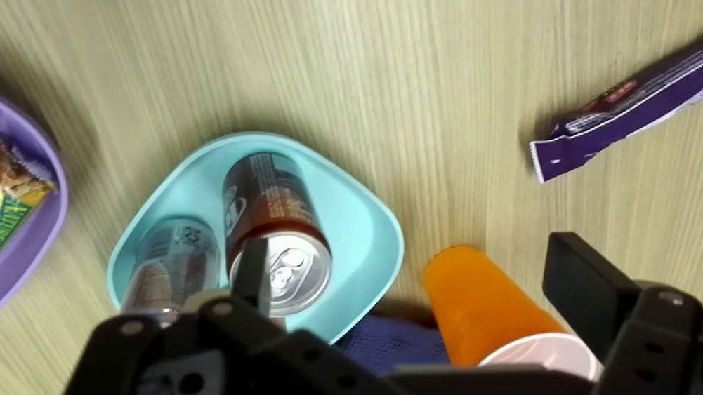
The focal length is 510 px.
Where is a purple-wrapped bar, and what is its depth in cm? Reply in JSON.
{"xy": [680, 79], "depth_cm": 34.8}
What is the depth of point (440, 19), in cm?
32.4
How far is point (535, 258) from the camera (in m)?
0.44
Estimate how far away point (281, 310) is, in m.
0.28
